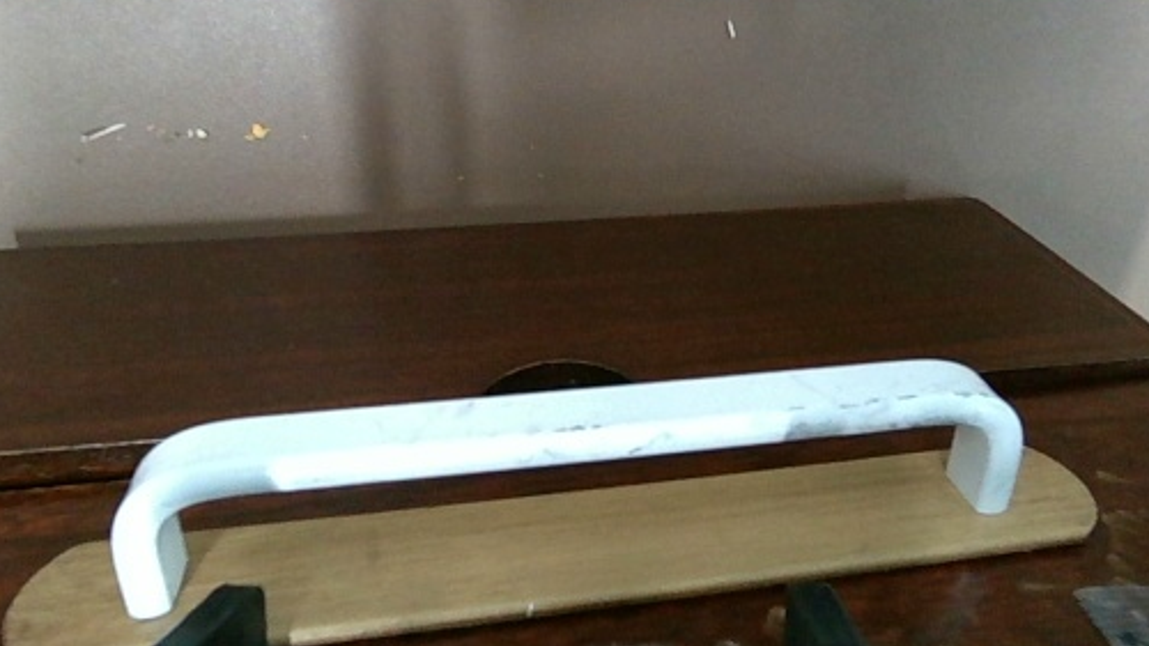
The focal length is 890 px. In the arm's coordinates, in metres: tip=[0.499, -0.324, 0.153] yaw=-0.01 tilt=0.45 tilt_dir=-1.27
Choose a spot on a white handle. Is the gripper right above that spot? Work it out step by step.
White handle: at (577, 440)
Spot straight below the gripper: (525, 606)
Error right in the picture ~ 0.012 m
Error up in the picture ~ 0.035 m
Picture right, in the arm's axes = (cos(yaw), sin(yaw)) = (cos(-0.01), sin(-0.01)) = (1.000, -0.010)
Picture up, in the arm's axes = (-sin(yaw), cos(yaw)) = (0.010, 1.000)
Move = error right * picture right + error up * picture up = 0.012 * (1.000, -0.010) + 0.035 * (0.010, 1.000) = (0.012, 0.035) m
Target = tip + move = (0.499, -0.324) + (0.012, 0.035) = (0.511, -0.289) m
Distance to move = sqrt(0.012**2 + 0.035**2) = 0.037 m
Lined up (within 0.02 m)? 0.037 >= 0.02, so no
